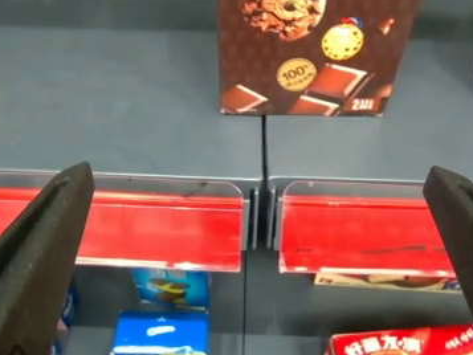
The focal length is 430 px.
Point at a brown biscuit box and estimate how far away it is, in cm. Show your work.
Location: (319, 27)
Endpoints: (219, 35), (408, 35)
Size in the image = 408 - 219 = 189 px
Actual size ≈ 9.3 cm
Depth = focal length * actual size / size in the image = 430 * 9.3 / 189 = 21.2 cm
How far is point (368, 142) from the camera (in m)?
0.24
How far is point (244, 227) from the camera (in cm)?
22.5
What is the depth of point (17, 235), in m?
0.09
